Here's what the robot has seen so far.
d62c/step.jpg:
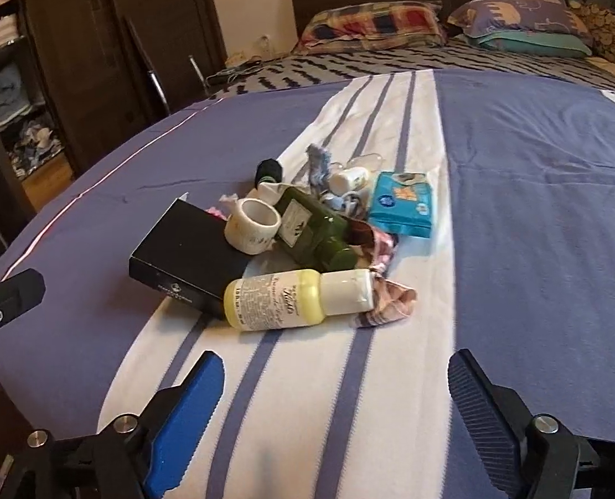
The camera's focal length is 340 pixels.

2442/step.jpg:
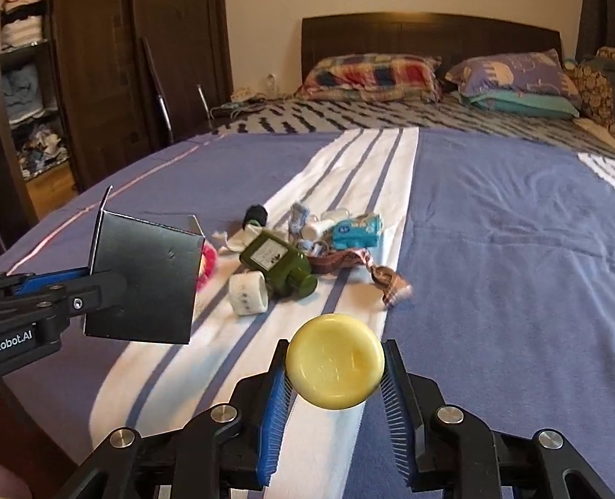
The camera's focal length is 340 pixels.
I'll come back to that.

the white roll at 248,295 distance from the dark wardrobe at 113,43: 162.6 cm
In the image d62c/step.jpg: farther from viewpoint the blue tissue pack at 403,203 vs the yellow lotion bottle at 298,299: The blue tissue pack
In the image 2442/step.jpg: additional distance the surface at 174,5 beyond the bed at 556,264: 116.6 cm
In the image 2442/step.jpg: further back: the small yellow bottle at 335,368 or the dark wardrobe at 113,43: The dark wardrobe
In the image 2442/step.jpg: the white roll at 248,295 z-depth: 26.3 cm
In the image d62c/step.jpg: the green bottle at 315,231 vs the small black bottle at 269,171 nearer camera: The green bottle
